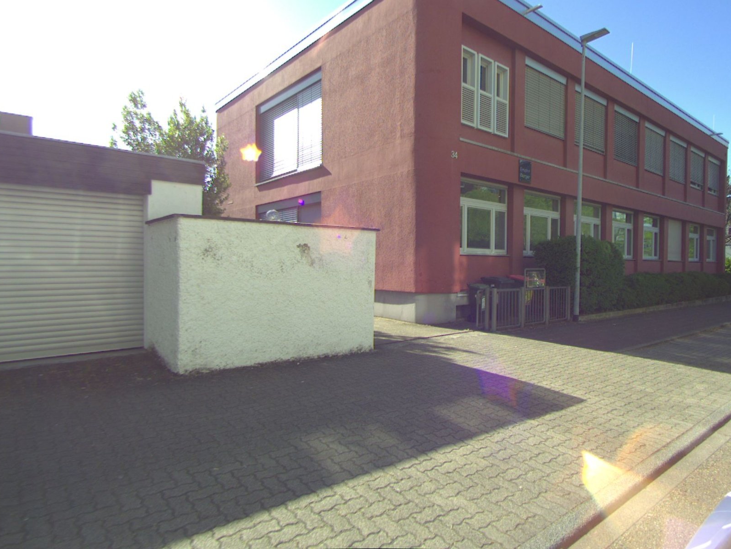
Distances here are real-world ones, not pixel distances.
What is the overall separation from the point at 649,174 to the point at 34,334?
21.5 metres

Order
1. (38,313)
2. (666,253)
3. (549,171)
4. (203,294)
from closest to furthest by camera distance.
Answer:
1. (203,294)
2. (38,313)
3. (549,171)
4. (666,253)

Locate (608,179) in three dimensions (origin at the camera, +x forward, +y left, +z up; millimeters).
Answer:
(15875, -8681, 3259)

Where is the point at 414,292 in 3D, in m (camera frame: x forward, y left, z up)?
(10.96, -1.19, -0.42)

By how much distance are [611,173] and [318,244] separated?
46.4 ft

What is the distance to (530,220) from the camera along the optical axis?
535 inches

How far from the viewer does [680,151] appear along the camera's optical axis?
21.0 m

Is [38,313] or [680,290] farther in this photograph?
[680,290]

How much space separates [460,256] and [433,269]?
96 centimetres

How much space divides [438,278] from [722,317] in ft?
30.4

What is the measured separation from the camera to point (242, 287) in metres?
6.02

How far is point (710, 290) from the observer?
729 inches

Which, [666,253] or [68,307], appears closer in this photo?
[68,307]

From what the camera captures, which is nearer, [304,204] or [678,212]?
[304,204]

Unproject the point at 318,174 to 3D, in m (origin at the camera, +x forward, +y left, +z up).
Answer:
(14.18, 1.46, 3.00)

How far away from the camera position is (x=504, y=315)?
10.0 m

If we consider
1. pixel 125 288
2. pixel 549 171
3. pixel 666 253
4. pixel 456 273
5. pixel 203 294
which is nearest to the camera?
pixel 203 294

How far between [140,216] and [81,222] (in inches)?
29.9

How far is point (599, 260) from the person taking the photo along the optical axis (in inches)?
471

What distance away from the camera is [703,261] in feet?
77.9

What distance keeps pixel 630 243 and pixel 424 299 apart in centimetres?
1269

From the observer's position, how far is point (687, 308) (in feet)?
51.5

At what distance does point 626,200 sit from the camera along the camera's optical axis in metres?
16.9
